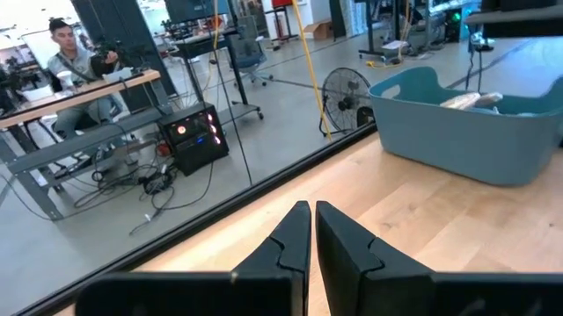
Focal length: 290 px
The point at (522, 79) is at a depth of 281 cm.
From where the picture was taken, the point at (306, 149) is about 255 cm away.
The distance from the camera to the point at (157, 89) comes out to 255 cm.
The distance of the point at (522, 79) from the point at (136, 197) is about 384 cm.
